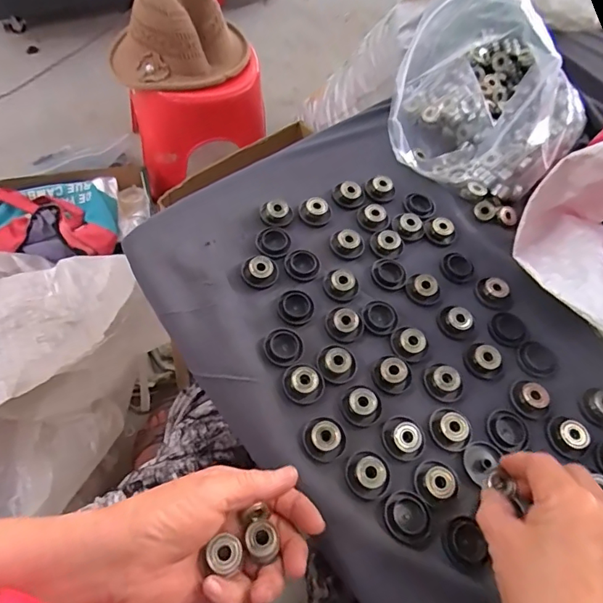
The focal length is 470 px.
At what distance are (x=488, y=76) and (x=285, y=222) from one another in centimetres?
32.5

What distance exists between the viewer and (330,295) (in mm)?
434

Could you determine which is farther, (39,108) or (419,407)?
(39,108)

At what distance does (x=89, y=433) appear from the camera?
2.082 ft

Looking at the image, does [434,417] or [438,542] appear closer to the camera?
[438,542]

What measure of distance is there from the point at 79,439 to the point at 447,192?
0.568m

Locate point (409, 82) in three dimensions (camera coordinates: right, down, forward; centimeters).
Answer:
(12.1, -24.9, 52.8)

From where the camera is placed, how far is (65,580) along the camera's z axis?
262mm

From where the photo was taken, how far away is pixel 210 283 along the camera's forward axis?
16.33 inches

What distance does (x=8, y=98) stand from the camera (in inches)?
46.08

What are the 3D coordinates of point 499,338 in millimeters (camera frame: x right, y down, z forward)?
(178, 33, 437)

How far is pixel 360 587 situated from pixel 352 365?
0.511 feet

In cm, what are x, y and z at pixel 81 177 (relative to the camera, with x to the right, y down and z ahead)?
(-45.4, -25.4, 93.6)

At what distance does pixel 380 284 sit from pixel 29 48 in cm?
135.6

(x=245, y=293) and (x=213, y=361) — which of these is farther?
(x=245, y=293)

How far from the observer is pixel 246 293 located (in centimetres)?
42.3

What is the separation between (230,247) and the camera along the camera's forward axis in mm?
443

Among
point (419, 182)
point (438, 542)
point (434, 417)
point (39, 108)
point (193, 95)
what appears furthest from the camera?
point (39, 108)

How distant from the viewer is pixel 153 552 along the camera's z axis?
0.870 feet

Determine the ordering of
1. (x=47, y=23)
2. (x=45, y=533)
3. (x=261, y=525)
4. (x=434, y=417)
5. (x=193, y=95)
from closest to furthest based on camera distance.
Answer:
(x=45, y=533), (x=261, y=525), (x=434, y=417), (x=193, y=95), (x=47, y=23)

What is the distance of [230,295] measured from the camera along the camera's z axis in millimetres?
417

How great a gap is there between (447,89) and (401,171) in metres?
0.130

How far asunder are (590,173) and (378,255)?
0.624 feet
